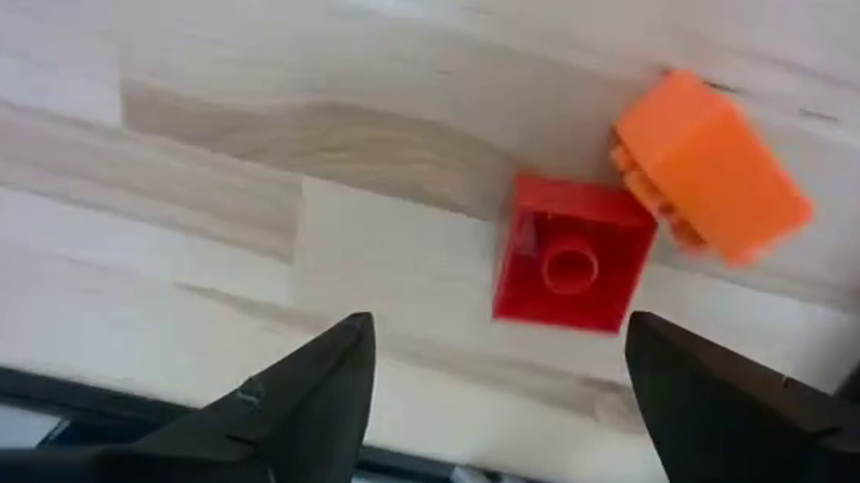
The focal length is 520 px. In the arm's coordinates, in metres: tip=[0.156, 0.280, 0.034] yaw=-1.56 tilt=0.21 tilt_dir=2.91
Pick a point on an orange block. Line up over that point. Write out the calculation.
Orange block: at (696, 163)
Going straight down, the gripper lands at: (511, 276)
Offset right in the picture ~ 0.033 m
Offset up in the picture ~ 0.035 m
Picture right, in the arm's axes = (cos(yaw), sin(yaw)) = (cos(-1.56), sin(-1.56)) = (0.011, -1.000)
Picture up, in the arm's axes = (-sin(yaw), cos(yaw)) = (1.000, 0.011)
Move = offset right * picture right + offset up * picture up = 0.033 * (0.011, -1.000) + 0.035 * (1.000, 0.011) = (0.035, -0.033) m
Goal = tip + move = (0.156, 0.280) + (0.035, -0.033) = (0.191, 0.247) m
Distance to move = sqrt(0.035**2 + (-0.033)**2) = 0.048 m
Lined up before the move (within 0.02 m)? 0.048 >= 0.02, so no
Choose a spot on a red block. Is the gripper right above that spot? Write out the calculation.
Red block: at (582, 227)
Going straight down, the gripper lands at: (511, 276)
Offset right in the picture ~ 0.015 m
Offset up in the picture ~ 0.014 m
Picture right, in the arm's axes = (cos(yaw), sin(yaw)) = (cos(-1.56), sin(-1.56)) = (0.011, -1.000)
Picture up, in the arm's axes = (-sin(yaw), cos(yaw)) = (1.000, 0.011)
Move = offset right * picture right + offset up * picture up = 0.015 * (0.011, -1.000) + 0.014 * (1.000, 0.011) = (0.014, -0.015) m
Goal = tip + move = (0.156, 0.280) + (0.014, -0.015) = (0.170, 0.265) m
Distance to move = sqrt(0.014**2 + (-0.015)**2) = 0.021 m
Lined up (within 0.02 m)? 0.021 >= 0.02, so no
